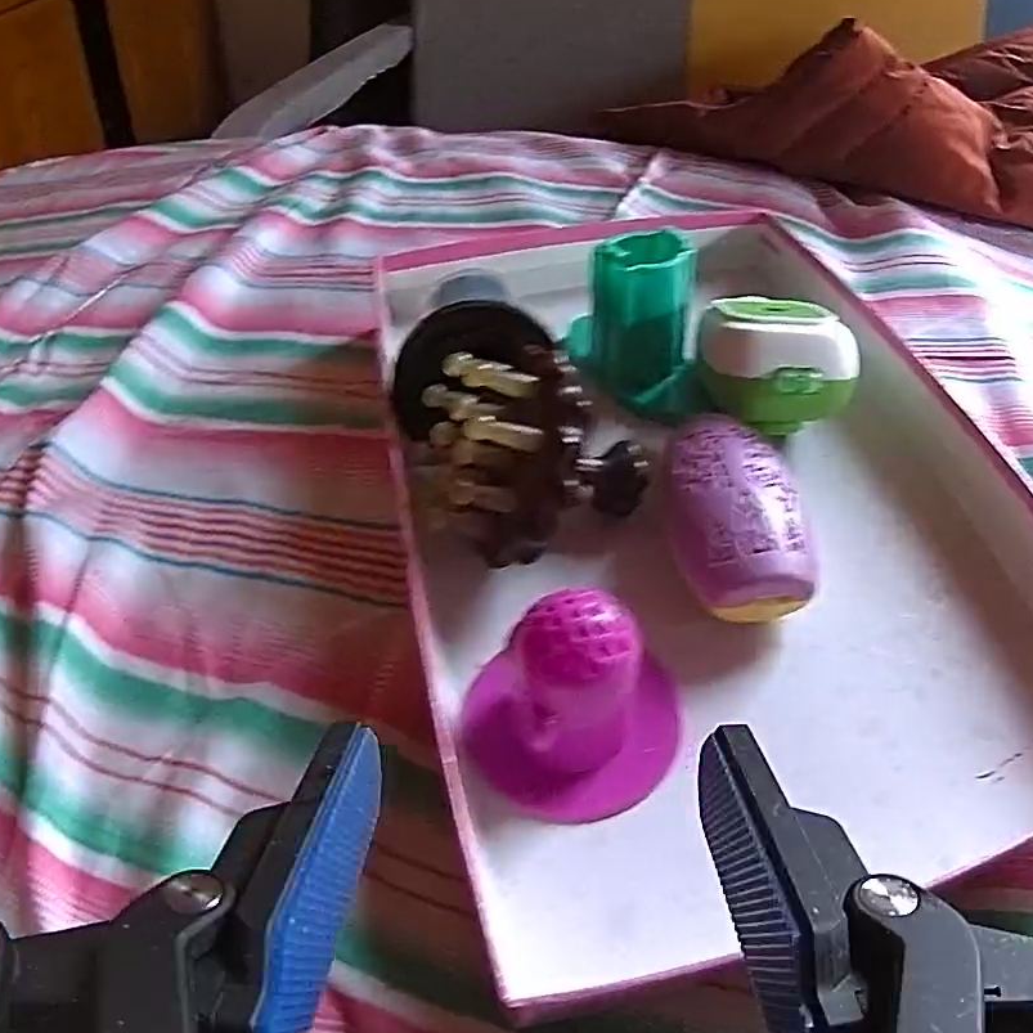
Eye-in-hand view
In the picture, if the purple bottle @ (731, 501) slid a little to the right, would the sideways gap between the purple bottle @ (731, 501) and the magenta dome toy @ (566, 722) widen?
yes

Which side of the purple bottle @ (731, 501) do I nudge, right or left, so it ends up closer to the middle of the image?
right

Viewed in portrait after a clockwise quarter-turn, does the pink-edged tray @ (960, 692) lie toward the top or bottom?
bottom

